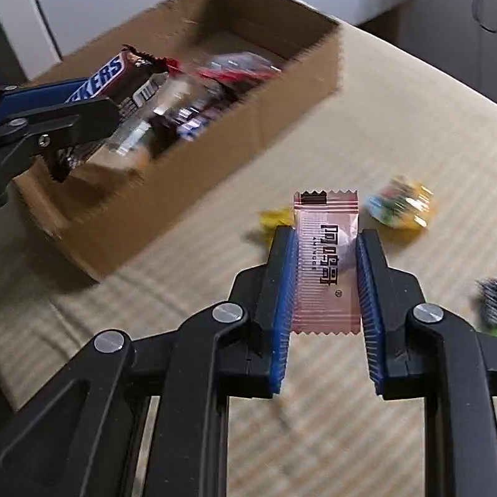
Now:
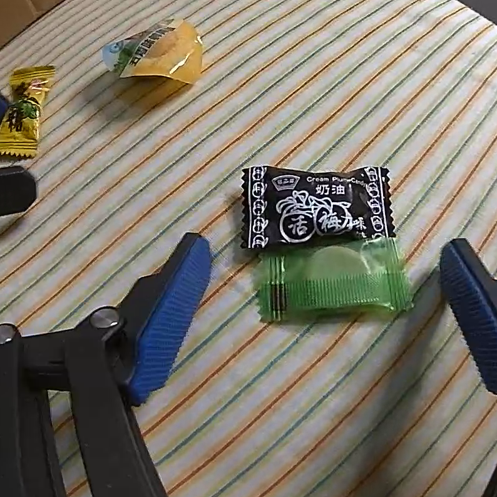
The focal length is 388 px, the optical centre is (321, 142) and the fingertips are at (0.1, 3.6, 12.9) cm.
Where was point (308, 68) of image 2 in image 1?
[493, 214]
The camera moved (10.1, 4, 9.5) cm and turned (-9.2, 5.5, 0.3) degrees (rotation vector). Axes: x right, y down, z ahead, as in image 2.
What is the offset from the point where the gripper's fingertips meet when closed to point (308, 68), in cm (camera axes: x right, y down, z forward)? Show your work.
Match in image 1: (493, 214)
Lens distortion: too large to triangulate
Depth by eye ≈ 16.7 cm
Right of the camera = (x - centre x) × depth / focal length = (308 - 321) × 16.7 / 388 = -0.6 cm
Down from the camera = (y - centre y) × depth / focal length = (68 - 142) × 16.7 / 388 = -3.2 cm
From the fingertips = (right, down, depth) - fingertips = (-0.6, -3.2, 16.7) - (0.1, 3.6, 12.9) = (-0.7, -6.8, 3.8) cm
Would the fingertips close on that exact spot? no
